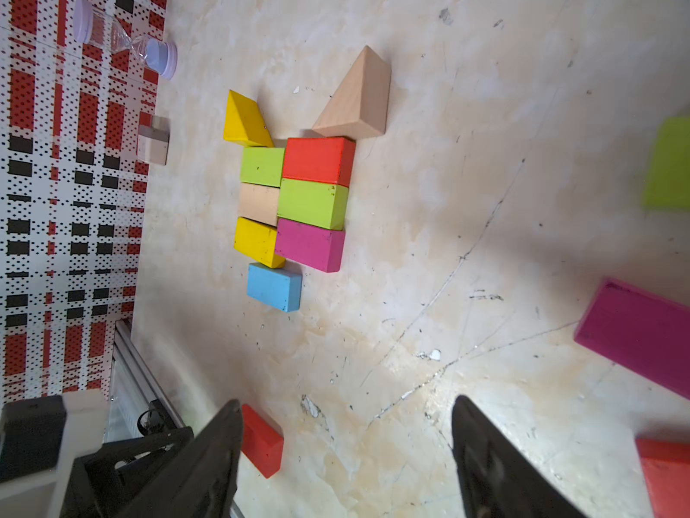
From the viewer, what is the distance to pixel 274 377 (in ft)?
0.879

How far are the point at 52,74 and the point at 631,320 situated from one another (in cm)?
65.4

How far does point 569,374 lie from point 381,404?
0.109m

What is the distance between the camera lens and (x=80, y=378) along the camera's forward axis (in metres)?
0.539

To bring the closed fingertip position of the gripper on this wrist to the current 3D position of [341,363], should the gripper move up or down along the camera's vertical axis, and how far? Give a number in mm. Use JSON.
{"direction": "down", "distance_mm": 23}

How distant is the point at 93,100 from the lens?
440mm

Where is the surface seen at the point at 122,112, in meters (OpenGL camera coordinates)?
(-0.370, 0.227, -0.471)

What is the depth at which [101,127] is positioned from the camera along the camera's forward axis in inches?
17.98

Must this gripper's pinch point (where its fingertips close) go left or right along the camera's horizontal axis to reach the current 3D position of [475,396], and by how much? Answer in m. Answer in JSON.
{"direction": "right", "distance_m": 0.073}

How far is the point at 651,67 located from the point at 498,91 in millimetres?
57

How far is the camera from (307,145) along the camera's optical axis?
0.712 feet

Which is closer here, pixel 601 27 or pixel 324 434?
pixel 601 27

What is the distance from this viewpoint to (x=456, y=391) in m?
0.169

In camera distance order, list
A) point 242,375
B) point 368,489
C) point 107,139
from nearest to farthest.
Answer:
point 368,489 → point 242,375 → point 107,139

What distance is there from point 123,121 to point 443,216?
1.831 feet

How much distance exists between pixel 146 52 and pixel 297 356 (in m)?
0.416

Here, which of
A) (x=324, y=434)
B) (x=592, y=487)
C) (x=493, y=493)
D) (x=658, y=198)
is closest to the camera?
(x=493, y=493)

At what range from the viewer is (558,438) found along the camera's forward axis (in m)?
0.140

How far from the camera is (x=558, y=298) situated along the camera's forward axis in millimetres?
139

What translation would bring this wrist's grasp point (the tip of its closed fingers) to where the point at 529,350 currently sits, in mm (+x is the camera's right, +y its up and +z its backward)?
(93, 7, -51)

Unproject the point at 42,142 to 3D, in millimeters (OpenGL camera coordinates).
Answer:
(-441, 158, -411)

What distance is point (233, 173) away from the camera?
30.6 cm

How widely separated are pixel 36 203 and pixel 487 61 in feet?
1.984

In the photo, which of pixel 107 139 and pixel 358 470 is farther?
pixel 107 139

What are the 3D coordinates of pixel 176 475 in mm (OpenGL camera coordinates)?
(-40, -47, -68)

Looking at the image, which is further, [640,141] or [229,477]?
[640,141]

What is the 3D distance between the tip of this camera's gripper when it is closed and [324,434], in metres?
0.157
